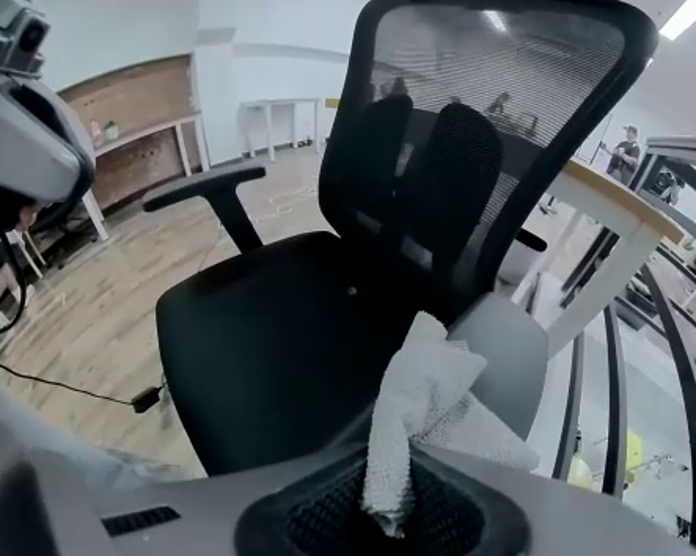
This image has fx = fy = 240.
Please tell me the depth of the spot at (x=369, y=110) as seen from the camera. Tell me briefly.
Depth: 16.5 in.
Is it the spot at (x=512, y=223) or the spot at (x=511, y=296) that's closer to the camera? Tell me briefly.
The spot at (x=512, y=223), I think.
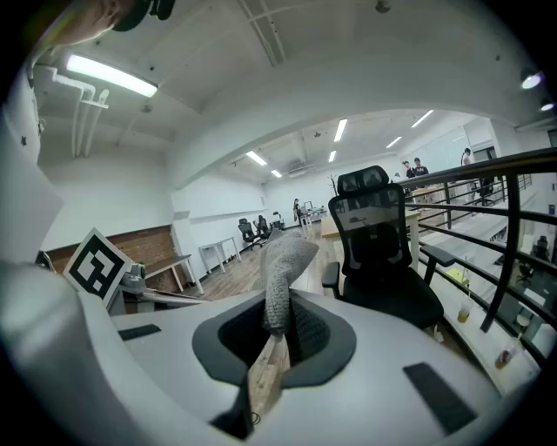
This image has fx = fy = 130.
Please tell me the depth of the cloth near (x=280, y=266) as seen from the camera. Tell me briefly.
Depth: 4.2 in.
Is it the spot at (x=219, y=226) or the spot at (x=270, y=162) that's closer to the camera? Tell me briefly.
The spot at (x=219, y=226), I think.
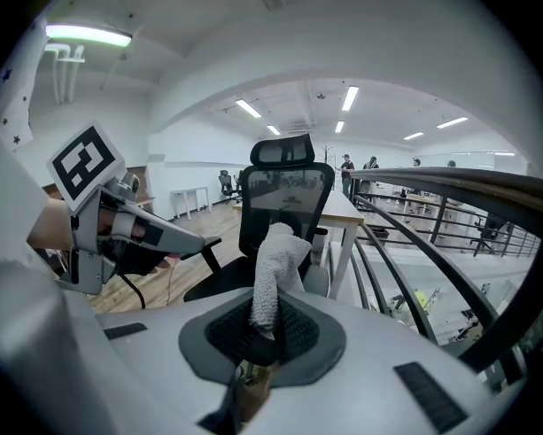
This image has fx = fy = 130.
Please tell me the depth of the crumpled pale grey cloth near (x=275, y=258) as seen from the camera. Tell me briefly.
Depth: 4.5 in.
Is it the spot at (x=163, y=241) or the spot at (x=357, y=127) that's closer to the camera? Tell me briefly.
The spot at (x=163, y=241), I think.
